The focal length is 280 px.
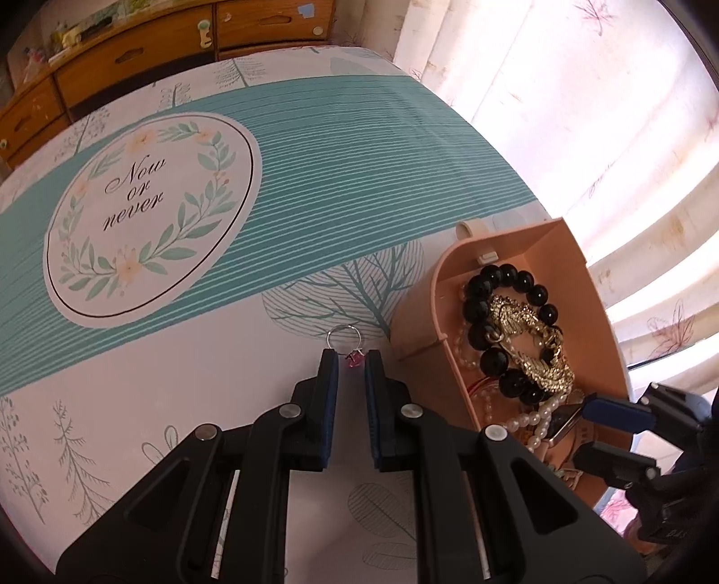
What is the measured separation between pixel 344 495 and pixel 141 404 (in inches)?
4.38

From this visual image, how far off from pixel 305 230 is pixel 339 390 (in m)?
0.09

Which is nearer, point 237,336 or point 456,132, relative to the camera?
point 237,336

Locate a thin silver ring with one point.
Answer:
[344, 334]

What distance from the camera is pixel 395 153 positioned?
0.664 feet

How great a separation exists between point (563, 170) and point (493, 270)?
297mm

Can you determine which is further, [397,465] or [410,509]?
[410,509]

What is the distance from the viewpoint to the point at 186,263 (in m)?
0.14

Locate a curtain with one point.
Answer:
(584, 135)

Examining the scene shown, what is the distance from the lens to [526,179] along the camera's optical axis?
35.3 centimetres

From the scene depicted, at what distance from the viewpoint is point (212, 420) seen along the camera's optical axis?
0.11m

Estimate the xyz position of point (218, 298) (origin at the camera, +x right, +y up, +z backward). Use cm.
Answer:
(-7.0, -0.8, -13.2)

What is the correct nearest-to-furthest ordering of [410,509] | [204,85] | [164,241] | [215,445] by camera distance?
1. [215,445]
2. [410,509]
3. [164,241]
4. [204,85]

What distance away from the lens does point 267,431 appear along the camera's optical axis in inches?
2.70

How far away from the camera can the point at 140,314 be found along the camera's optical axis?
11.9 cm

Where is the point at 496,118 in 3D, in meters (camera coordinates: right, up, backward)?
(0.221, 0.250, -0.325)

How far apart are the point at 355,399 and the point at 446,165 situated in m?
0.19

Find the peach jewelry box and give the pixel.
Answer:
(438, 297)

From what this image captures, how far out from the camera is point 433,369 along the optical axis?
0.10m

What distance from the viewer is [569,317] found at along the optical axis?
13.9 cm
